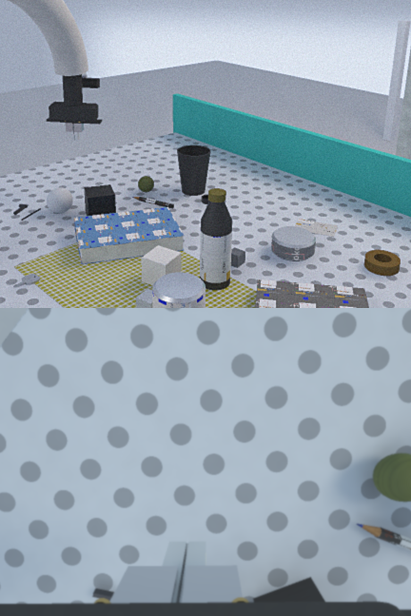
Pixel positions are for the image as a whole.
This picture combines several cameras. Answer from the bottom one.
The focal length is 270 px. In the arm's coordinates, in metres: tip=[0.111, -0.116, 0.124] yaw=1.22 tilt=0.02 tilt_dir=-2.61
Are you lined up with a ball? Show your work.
Ball: pixel (402, 476)
Spot straight below the gripper: (200, 481)
Gap right in the image ≈ 0.154 m
Gap up in the image ≈ 0.012 m
Image right, in the arm's axes = (cos(yaw), sin(yaw)) = (cos(1.22), sin(1.22)) = (0.344, 0.939)
Image up, in the arm's axes = (-sin(yaw), cos(yaw)) = (-0.939, 0.344)
Move = gap right * image right + gap up * image up = 0.154 * (0.344, 0.939) + 0.012 * (-0.939, 0.344) = (0.042, 0.149) m
Target = tip + move = (0.111, -0.116) + (0.042, 0.149) = (0.153, 0.033) m
Length of the move = sqrt(0.042^2 + 0.149^2) = 0.155 m
Lined up (within 0.02 m)? 0.155 >= 0.02, so no
